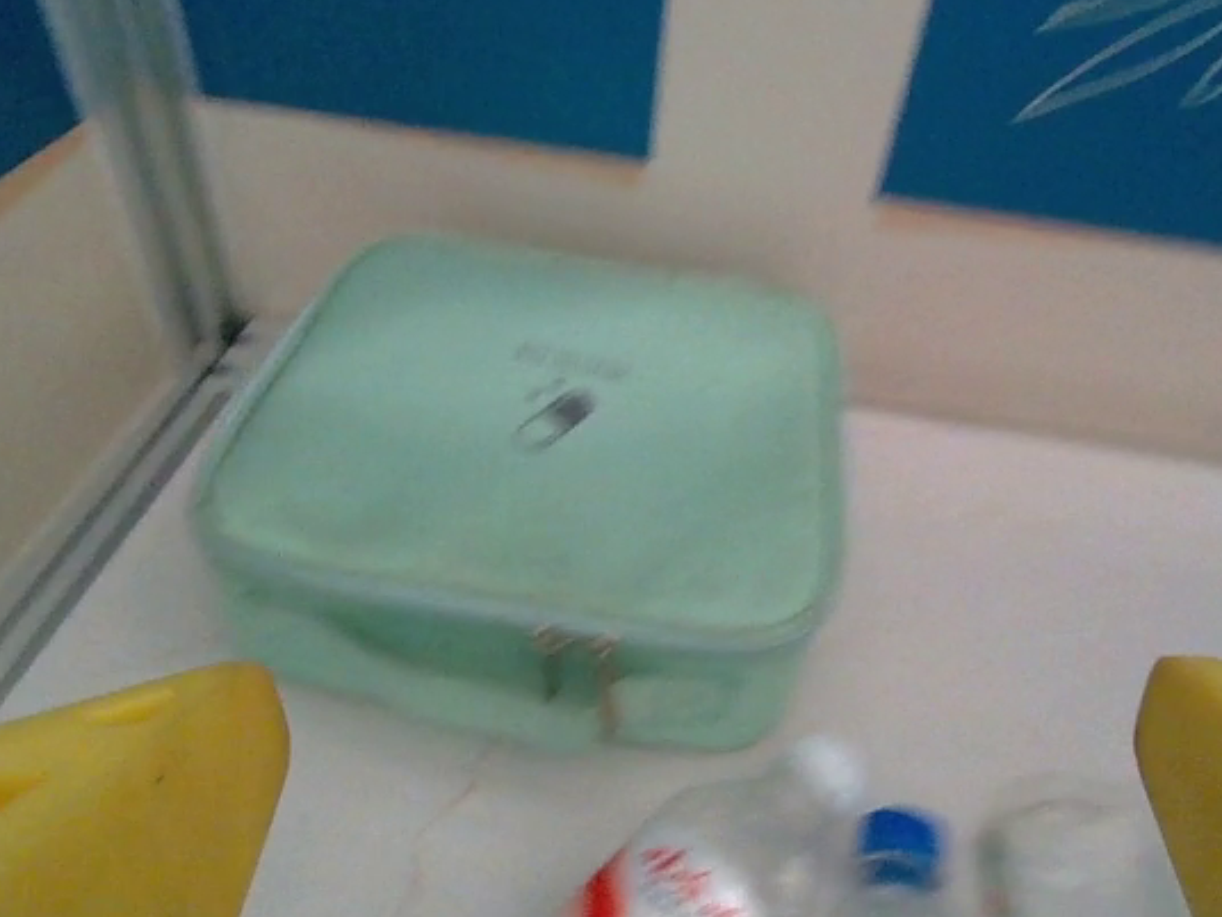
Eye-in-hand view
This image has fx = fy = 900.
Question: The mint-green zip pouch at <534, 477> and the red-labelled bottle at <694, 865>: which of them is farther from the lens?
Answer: the mint-green zip pouch

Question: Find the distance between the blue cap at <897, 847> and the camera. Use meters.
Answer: 0.310 meters

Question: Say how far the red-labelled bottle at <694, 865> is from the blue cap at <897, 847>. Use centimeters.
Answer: 7.8 centimeters

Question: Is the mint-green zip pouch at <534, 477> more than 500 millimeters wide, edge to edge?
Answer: no

